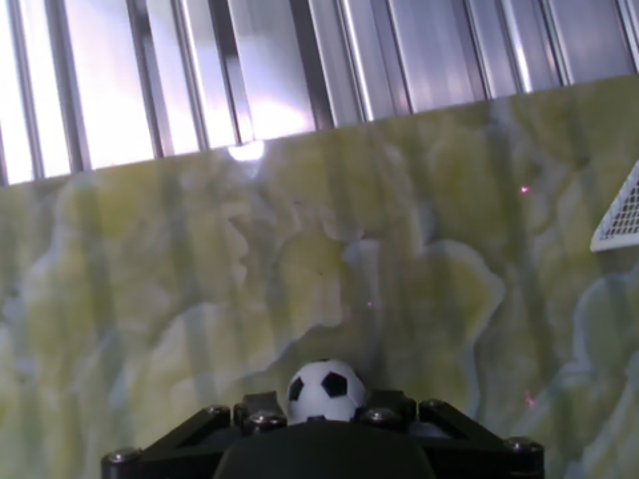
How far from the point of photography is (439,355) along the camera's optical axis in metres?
0.28

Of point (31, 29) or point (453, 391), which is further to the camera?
point (31, 29)

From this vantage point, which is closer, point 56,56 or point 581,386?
point 581,386

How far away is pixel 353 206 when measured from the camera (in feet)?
0.95

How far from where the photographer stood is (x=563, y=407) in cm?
28.0

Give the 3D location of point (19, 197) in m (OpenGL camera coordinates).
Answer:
(-0.143, 0.020, -0.292)

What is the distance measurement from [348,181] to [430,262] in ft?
0.18

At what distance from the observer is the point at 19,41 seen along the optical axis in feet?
0.99

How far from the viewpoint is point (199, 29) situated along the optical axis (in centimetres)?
30.3

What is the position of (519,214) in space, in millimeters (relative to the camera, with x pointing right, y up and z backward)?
(97, 12, -290)

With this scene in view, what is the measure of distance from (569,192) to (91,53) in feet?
0.80

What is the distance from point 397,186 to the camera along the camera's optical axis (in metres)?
0.29

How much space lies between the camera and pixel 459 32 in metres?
0.30

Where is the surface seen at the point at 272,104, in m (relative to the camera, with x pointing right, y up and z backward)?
(-0.023, 0.067, -0.298)

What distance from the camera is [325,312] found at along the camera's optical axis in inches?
11.24

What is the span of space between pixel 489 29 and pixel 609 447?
21.0 centimetres

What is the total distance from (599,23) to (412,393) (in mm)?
208

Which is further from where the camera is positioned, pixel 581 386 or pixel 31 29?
pixel 31 29

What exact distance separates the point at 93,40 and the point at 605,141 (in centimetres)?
25.8

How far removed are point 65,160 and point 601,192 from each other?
10.26 inches

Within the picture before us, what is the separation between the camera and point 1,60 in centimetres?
30.1
